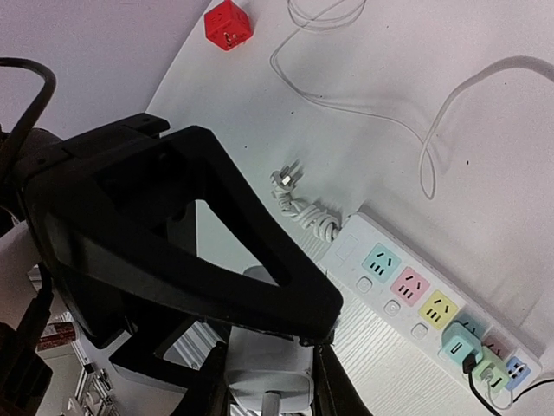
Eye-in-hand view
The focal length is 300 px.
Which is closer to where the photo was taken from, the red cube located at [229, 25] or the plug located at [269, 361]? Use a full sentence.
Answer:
Comparing the red cube located at [229, 25] and the plug located at [269, 361], the smaller distance from the camera belongs to the plug.
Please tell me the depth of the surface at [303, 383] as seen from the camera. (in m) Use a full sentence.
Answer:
From where the picture was taken, the surface at [303, 383] is about 0.08 m away.
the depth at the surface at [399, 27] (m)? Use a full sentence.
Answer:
Looking through the camera, the surface at [399, 27] is about 0.33 m away.
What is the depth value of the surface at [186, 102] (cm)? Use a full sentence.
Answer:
From the lens, the surface at [186, 102] is about 53 cm away.
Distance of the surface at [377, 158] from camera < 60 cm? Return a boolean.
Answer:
True
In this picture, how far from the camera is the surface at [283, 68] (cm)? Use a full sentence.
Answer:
The range from the camera to the surface at [283, 68] is 42 cm.
